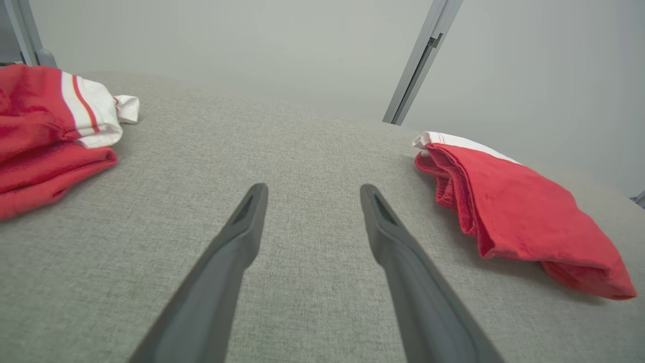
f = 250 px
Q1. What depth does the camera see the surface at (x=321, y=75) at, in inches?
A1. Approximately 26.1 inches

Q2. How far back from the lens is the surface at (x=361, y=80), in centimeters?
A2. Approximately 67.0 centimeters

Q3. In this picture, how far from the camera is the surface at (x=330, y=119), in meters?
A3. Approximately 0.375 meters

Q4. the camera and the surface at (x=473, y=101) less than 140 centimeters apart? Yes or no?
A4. Yes

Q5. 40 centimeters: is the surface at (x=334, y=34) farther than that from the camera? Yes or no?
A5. Yes

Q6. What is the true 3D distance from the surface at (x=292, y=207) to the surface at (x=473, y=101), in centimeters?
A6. Approximately 72.1 centimeters

